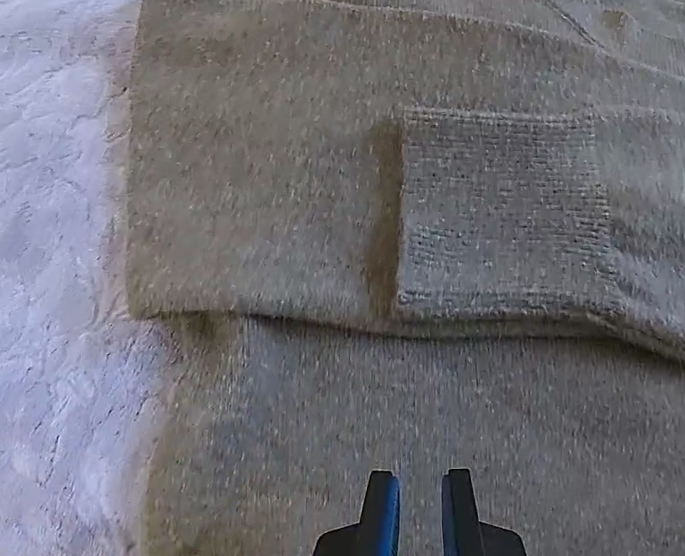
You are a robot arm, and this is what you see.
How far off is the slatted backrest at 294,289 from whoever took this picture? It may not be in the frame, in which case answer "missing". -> missing
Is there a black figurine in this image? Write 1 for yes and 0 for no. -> 0
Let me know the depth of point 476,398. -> 16.2 cm
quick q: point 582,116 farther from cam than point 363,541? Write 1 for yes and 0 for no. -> 1
